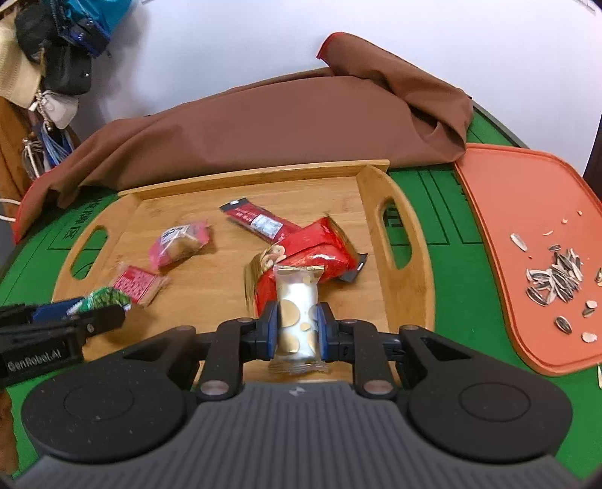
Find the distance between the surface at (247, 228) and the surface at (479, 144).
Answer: 379 millimeters
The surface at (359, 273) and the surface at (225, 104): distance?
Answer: 327 millimeters
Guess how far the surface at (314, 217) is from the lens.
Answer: 283 millimeters
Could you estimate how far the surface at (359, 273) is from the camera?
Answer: 227 millimeters
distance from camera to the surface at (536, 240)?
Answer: 224 millimeters
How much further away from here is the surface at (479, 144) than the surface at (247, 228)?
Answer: 79 millimeters
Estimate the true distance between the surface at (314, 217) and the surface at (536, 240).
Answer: 252 millimeters
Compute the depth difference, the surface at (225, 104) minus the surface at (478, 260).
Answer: 159 millimeters
